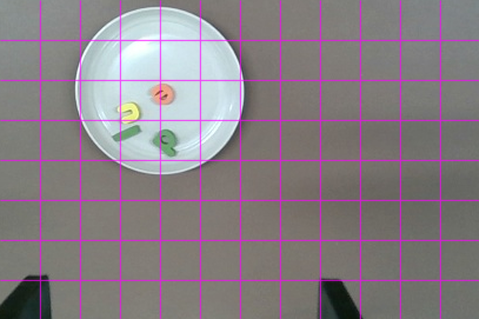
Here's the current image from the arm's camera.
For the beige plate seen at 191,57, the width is twenty centimetres.
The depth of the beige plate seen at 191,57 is fifty-five centimetres.
